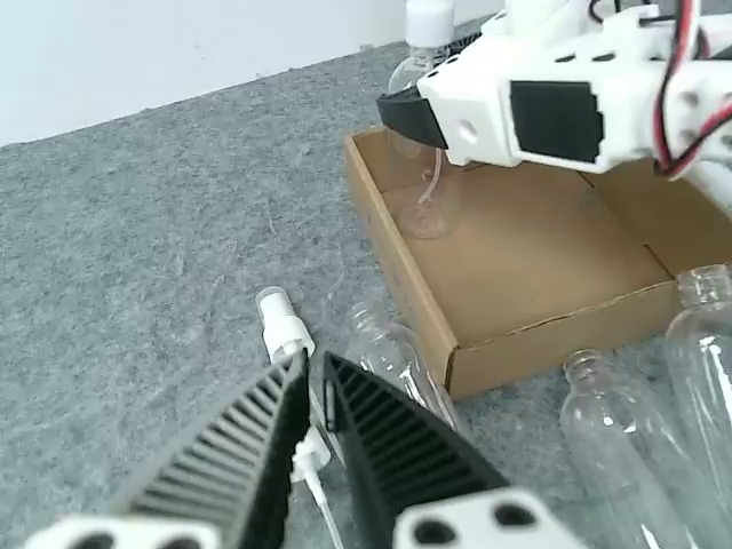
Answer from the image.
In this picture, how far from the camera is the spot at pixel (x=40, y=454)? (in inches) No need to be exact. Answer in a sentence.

The spot at pixel (x=40, y=454) lies at roughly 12 inches from the camera.

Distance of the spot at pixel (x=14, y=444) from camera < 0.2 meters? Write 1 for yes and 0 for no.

0

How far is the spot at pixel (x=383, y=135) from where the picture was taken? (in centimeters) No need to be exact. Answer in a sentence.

The spot at pixel (x=383, y=135) lies at roughly 36 centimeters from the camera.

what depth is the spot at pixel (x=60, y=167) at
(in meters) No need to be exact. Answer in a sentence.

Along the camera's viewing axis, the spot at pixel (x=60, y=167) is 0.47 meters out.

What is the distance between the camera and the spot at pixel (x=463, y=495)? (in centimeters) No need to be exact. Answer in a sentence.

The depth of the spot at pixel (x=463, y=495) is 8 centimeters.

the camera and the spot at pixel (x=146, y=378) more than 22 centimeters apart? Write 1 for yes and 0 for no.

1

